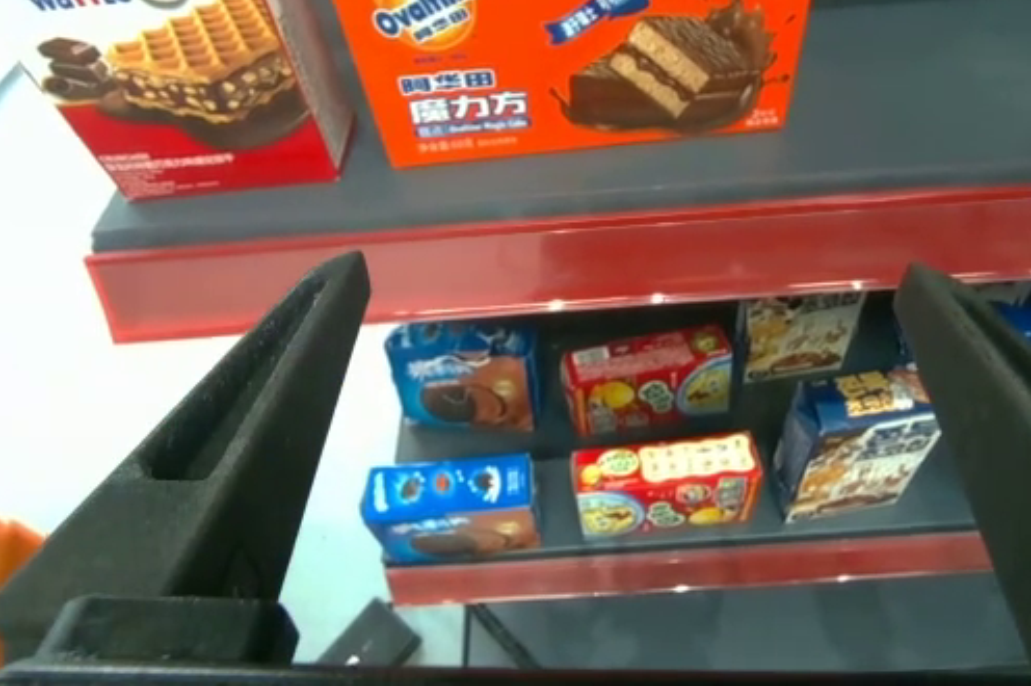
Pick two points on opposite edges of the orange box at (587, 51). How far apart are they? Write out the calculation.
Real size ≈ 16.5 cm
Opposite edges: (352, 51), (799, 51)
Size in pixels = 799 - 352 = 447 px
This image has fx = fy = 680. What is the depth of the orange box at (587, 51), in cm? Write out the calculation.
Distance = focal length · real size / size in pixels = 680 · 16.5 / 447 = 25.1 cm
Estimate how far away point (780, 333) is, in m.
0.605
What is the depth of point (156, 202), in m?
0.277
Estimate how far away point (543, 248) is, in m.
0.264
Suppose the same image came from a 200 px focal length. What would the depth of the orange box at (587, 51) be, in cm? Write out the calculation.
Distance = focal length · real size / size in pixels = 200 · 16.5 / 447 = 7.4 cm
